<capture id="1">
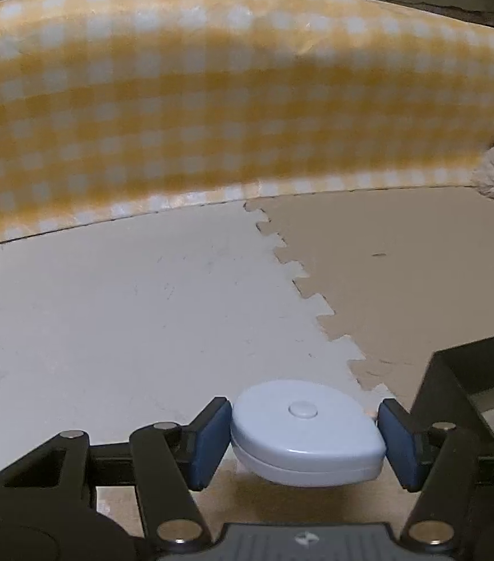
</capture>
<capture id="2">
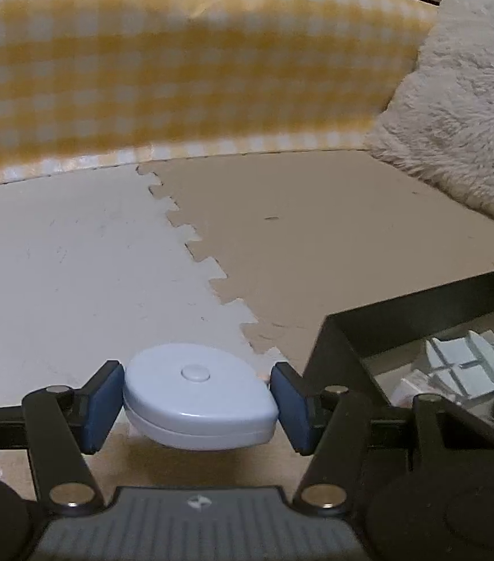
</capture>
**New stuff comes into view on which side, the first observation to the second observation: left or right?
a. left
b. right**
b.

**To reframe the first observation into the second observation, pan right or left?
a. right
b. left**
a.

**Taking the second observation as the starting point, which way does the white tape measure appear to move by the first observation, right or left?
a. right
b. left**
a.

